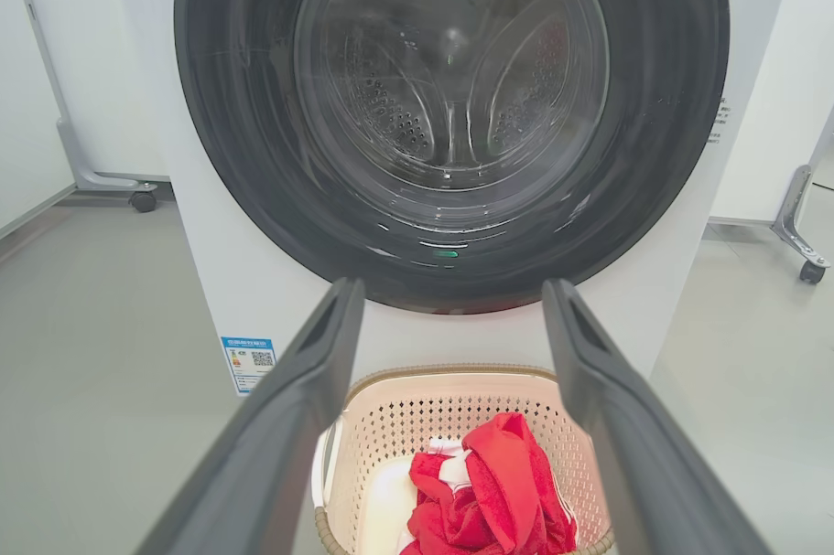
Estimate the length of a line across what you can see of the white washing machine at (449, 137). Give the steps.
True size: about 55.7 cm
Edge pixels: (160, 137), (733, 137)
Apparent size = 733 - 160 = 573 px
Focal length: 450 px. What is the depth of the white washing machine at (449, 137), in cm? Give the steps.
Distance from the camera = focal length * true size / apparent size = 450 * 55.7 / 573 = 43.7 cm
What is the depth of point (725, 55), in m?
0.356
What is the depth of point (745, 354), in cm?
77.3
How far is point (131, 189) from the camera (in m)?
1.049
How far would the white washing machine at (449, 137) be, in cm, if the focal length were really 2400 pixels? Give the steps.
Distance from the camera = focal length * true size / apparent size = 2400 * 55.7 / 573 = 233.3 cm
